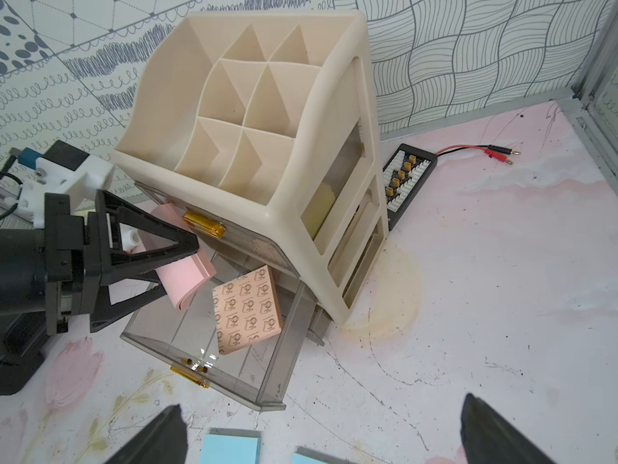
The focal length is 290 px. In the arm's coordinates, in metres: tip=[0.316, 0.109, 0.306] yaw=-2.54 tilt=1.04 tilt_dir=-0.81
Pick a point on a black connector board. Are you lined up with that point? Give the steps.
Black connector board: at (408, 180)
Going straight down, the gripper lands at: (384, 441)
Error right in the picture ≈ 0.074 m
Error up in the picture ≈ 0.334 m
Picture right, in the arm's axes = (cos(yaw), sin(yaw)) = (cos(-2.54), sin(-2.54)) = (-0.824, -0.566)
Picture up, in the arm's axes = (-sin(yaw), cos(yaw)) = (0.566, -0.824)
Move = error right × picture right + error up × picture up = 0.074 × (-0.824, -0.566) + 0.334 × (0.566, -0.824) = (0.128, -0.317) m
Target = tip + move = (0.316, 0.109) + (0.128, -0.317) = (0.444, -0.208) m
Length of the move = √(0.128² + (-0.317)²) = 0.342 m
Lined up (within 0.02 m)? 0.342 ≥ 0.02, so no
